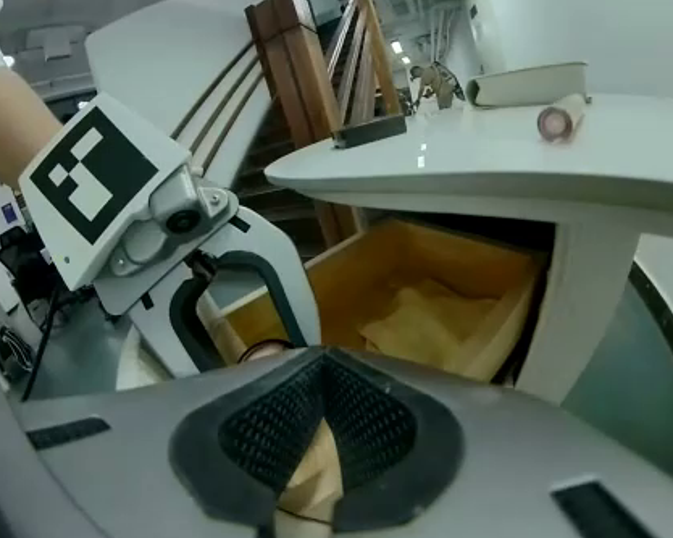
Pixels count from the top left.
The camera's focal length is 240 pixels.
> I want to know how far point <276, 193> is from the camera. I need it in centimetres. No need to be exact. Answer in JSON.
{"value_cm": 175}
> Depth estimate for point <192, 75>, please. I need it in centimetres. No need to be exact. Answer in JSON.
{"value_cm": 155}
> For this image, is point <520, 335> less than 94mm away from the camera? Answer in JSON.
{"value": false}
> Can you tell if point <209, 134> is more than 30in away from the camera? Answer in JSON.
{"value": true}
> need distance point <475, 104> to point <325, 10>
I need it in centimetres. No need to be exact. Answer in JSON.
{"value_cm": 577}
